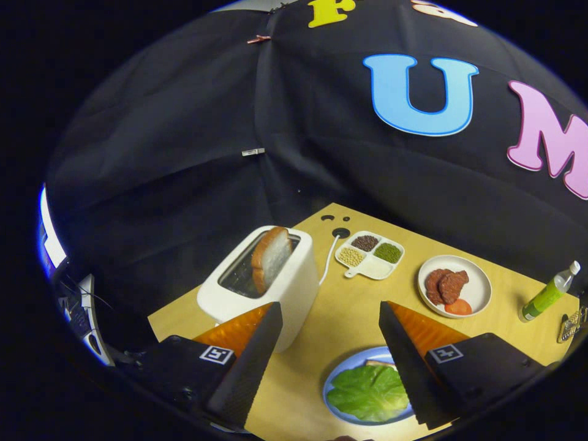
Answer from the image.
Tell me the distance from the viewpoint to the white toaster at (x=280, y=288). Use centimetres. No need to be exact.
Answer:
Depth: 25 centimetres.
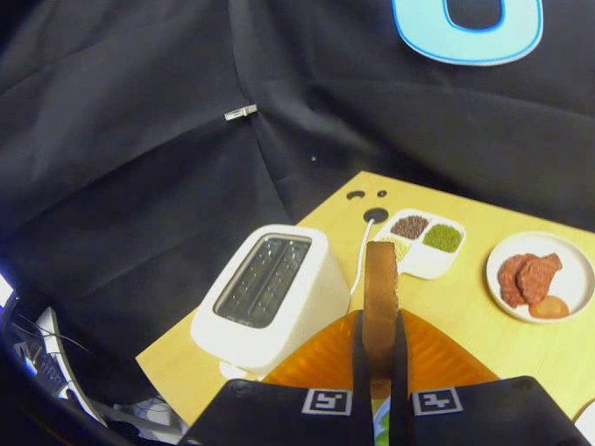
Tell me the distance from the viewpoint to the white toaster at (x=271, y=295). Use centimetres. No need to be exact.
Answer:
Depth: 31 centimetres.
